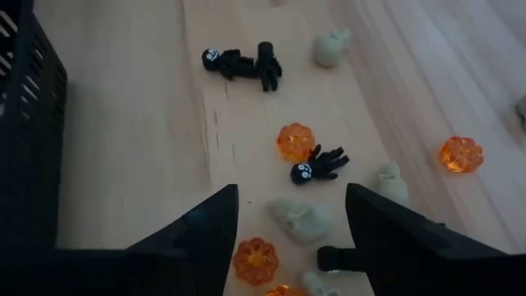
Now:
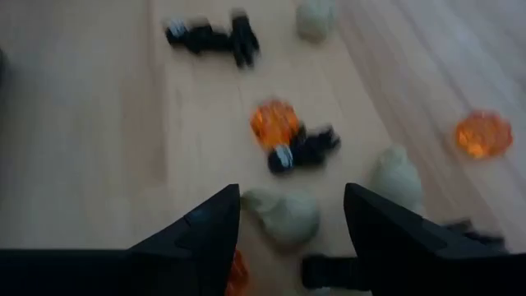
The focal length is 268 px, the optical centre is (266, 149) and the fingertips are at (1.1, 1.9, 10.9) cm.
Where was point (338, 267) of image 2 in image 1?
[343, 254]
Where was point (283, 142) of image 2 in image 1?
[303, 158]
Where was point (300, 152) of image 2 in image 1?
[316, 167]
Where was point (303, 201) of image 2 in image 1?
[319, 208]
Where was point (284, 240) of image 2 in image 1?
[305, 237]
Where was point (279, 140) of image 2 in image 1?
[299, 156]
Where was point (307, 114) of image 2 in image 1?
[323, 135]
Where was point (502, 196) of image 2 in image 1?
[472, 206]
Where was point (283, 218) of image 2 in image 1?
[303, 221]
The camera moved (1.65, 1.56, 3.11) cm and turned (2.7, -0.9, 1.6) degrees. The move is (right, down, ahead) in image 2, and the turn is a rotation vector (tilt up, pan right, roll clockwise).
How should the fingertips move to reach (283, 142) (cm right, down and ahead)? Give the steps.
Match in image 1: (303, 158)
Lens distortion: small
Corrected for the turn = (303, 158) rotated by (-2.7, 0.9, -1.6) degrees = (308, 170)
Parallax in y = 170 − 142 = 28 px
Pixels from centre = 170 − 149 = 21 px
Depth = (focal length × move down − pixels from centre × move ahead) ÷ parallax = (268 × 1.56 − 21 × 3.11) ÷ 28 = (418.08 − 65.31) ÷ 28 = 352.77 ÷ 28 = 12.6 cm
Right of the camera = (x − centre x) × depth ÷ focal length = (283 − 266) × 12.6 ÷ 268 = 0.8 cm
Down from the camera = (y − centre y) × depth ÷ focal length = (142 − 149) × 12.6 ÷ 268 = -0.3 cm
From the fingertips = (right, down, depth) − fingertips = (0.8, -0.3, 12.6) − (1.1, 1.9, 10.9) = (-0.3, -2.2, 1.7) cm
Between the fingers? no
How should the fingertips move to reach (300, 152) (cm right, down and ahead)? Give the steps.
Match in image 1: (316, 167)
Lens distortion: small
Corrected for the turn = (316, 167) rotated by (-2.7, 0.9, -1.6) degrees = (321, 178)
Parallax in y = 178 − 152 = 26 px
Pixels from centre = 178 − 149 = 29 px
Depth = (focal length × move down − pixels from centre × move ahead) ÷ parallax = (268 × 1.56 − 29 × 3.11) ÷ 26 = (418.08 − 90.19) ÷ 26 = 327.89 ÷ 26 = 12.6 cm
Right of the camera = (x − centre x) × depth ÷ focal length = (300 − 266) × 12.6 ÷ 268 = 1.6 cm
Down from the camera = (y − centre y) × depth ÷ focal length = (152 − 149) × 12.6 ÷ 268 = 0.1 cm
From the fingertips = (right, down, depth) − fingertips = (1.6, 0.1, 12.6) − (1.1, 1.9, 10.9) = (0.5, -1.8, 1.7) cm
Between the fingers? no
